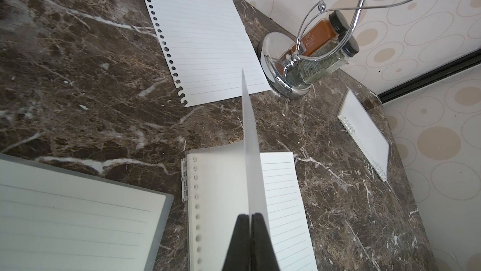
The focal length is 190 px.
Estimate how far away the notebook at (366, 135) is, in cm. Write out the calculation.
True size ≈ 21.5 cm
Endpoints: (343, 101), (387, 165)
Size in pixels = sqrt((387 - 343)^2 + (165 - 101)^2) = 78 px
Depth = focal length * true size / size in pixels = 190 * 21.5 / 78 = 52.4 cm
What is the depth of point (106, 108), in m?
0.193
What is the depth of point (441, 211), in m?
0.571
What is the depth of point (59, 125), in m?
0.167
